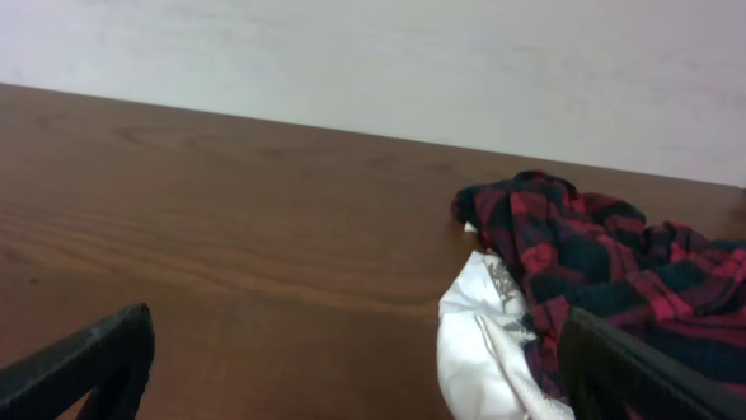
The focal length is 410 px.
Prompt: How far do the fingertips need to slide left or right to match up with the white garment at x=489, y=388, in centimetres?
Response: Roughly 8.4 centimetres right.

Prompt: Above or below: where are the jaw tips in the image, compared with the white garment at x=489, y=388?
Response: In the image, the jaw tips are above the white garment at x=489, y=388.

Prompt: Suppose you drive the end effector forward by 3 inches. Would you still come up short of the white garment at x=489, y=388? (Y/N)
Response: Y

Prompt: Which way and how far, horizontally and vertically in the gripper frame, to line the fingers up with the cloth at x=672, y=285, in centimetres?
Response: It's 20.7 centimetres right and 9.7 centimetres down in the gripper's frame.

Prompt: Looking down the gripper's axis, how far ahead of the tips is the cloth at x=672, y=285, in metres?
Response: 0.146 metres along the approach axis.

